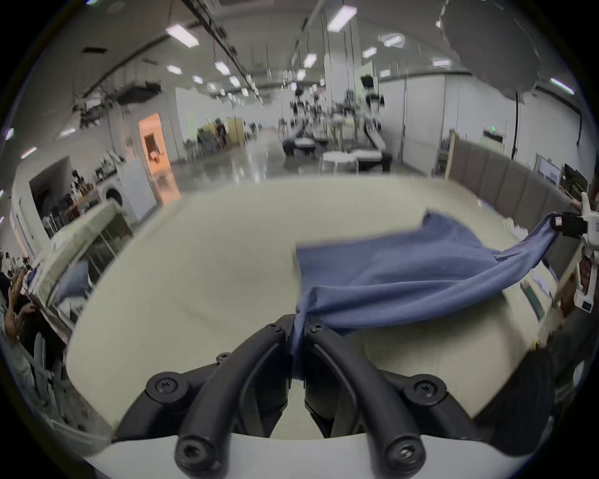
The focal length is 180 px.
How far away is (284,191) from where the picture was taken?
2.632 ft

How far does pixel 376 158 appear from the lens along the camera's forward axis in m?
2.236

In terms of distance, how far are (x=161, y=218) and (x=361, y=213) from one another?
0.912 meters

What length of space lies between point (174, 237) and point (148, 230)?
247 millimetres

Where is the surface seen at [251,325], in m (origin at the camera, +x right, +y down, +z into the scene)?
(-0.088, 0.155, 0.293)

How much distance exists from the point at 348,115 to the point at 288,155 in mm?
1713

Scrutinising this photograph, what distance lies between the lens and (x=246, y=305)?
1.081 ft

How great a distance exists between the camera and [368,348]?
0.244m

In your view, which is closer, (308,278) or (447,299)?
(447,299)

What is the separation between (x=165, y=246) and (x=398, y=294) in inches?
26.54

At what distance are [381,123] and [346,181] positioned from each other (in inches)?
149.54

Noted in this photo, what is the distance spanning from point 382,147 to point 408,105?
1.279m

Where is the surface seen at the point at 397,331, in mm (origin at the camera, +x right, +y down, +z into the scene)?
(175, 163, 260)

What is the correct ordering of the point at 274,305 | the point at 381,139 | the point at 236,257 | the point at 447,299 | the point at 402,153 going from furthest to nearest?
the point at 402,153, the point at 381,139, the point at 236,257, the point at 274,305, the point at 447,299

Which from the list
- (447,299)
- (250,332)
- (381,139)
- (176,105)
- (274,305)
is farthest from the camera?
(176,105)

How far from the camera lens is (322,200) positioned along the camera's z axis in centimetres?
69.5

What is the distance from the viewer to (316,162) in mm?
3108

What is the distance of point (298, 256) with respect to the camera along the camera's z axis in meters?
0.424

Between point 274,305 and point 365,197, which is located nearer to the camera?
point 274,305

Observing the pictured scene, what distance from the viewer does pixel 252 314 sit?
0.312 m

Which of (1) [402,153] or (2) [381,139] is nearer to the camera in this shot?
(2) [381,139]

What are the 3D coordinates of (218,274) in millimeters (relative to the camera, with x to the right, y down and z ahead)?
(-200, 84, 401)

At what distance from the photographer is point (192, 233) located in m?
0.565
